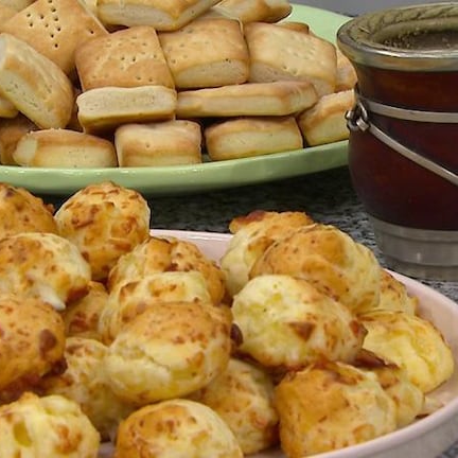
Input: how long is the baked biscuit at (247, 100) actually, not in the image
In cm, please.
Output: 6.3 cm.
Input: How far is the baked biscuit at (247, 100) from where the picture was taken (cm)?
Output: 96.9 cm.
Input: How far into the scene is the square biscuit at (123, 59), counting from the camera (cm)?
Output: 99.2 cm.
